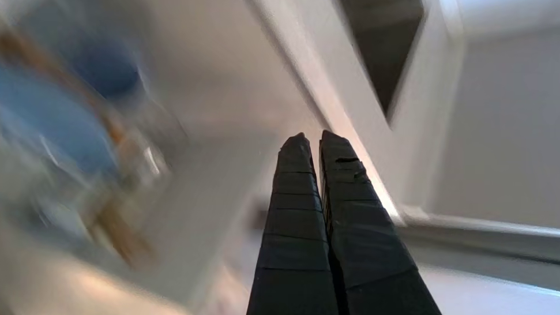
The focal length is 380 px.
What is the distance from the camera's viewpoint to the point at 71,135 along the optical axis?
1.612 feet

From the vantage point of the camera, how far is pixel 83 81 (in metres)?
0.580

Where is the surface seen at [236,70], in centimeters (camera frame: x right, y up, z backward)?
(-7.5, 14.8, -63.4)

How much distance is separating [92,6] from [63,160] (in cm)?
29.6

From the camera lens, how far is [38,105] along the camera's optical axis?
46.3 centimetres

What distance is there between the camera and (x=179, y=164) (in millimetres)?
696

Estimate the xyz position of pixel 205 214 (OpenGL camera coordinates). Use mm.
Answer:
(-115, -86, -568)

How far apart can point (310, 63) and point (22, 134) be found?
41.1 cm

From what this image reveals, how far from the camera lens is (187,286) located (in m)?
0.492

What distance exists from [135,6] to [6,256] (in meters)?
0.677

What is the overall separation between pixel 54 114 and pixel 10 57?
97mm

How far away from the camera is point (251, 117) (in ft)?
2.313

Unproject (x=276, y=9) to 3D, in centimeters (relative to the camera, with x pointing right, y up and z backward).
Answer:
(-0.6, 18.4, -46.9)

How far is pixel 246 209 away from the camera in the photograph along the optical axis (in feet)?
1.784

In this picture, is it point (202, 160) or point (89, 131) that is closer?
point (89, 131)

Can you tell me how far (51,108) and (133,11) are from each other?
25.0 cm

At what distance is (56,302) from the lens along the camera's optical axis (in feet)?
3.128

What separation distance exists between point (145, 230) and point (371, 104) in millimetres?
428

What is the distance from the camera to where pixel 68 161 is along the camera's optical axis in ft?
1.769
